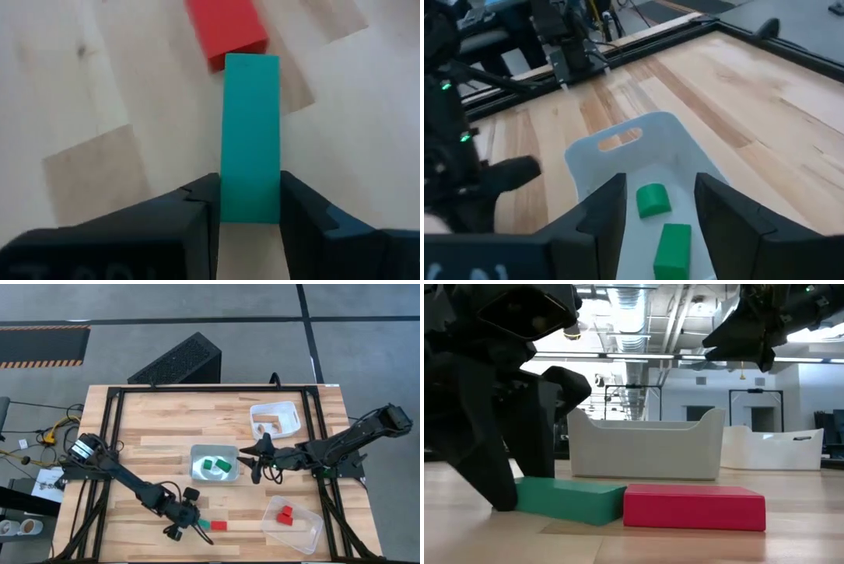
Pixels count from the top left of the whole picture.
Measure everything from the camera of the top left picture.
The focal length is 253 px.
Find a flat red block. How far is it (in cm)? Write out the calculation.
Location: (224, 31)
Opposite edges: (198, 37), (256, 14)
Apparent size = √((256 − 198)² + (37 − 14)²) = 62 px
Actual size ≈ 2.9 cm
Distance = focal length × actual size / apparent size = 253 × 2.9 / 62 = 11.8 cm
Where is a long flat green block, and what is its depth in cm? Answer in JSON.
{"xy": [249, 133], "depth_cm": 9.6}
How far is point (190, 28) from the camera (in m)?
0.13
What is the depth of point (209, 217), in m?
0.07
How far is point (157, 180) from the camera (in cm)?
11.5
